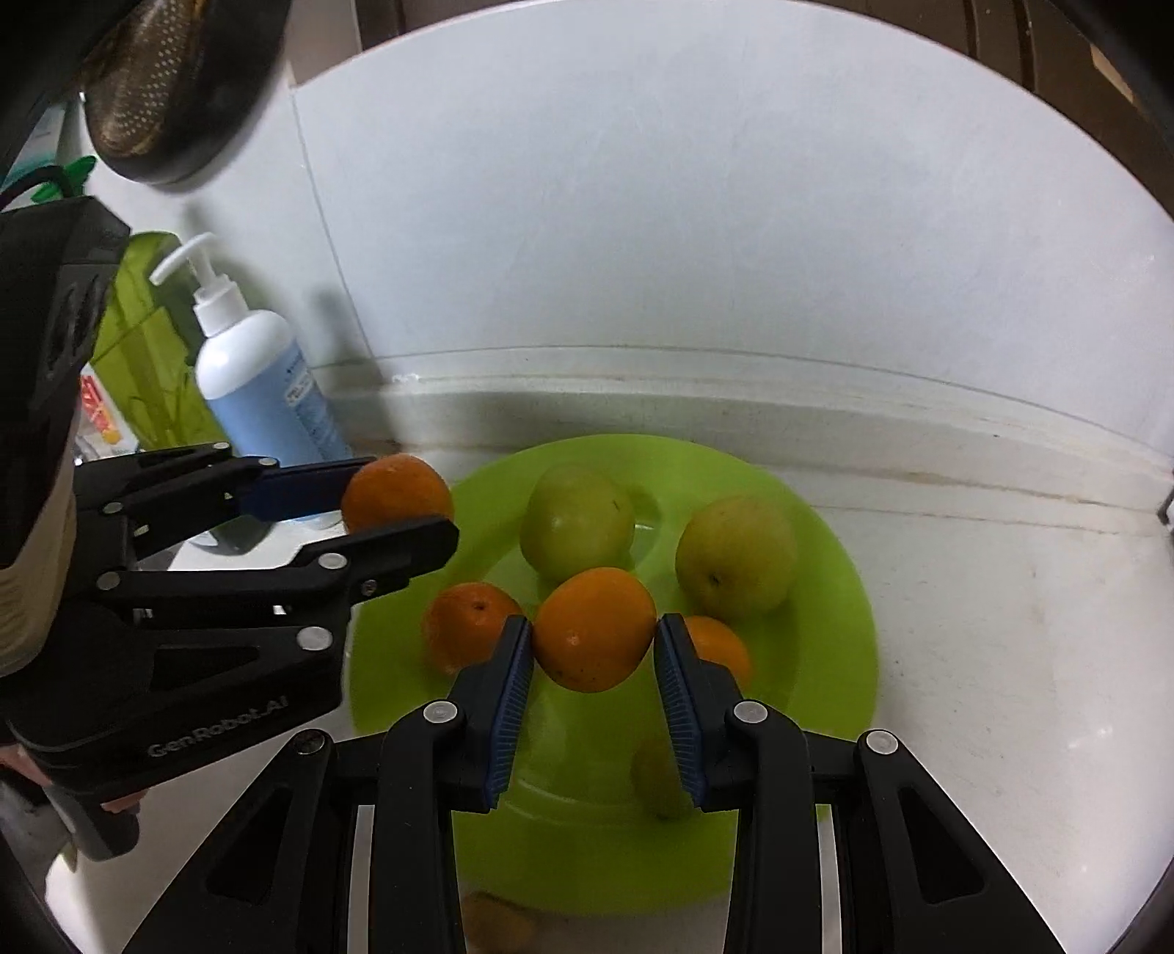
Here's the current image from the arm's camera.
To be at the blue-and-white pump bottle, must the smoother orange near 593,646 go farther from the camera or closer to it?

farther

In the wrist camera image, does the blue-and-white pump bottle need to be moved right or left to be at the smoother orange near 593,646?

right

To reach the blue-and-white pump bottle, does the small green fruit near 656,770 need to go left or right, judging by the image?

left

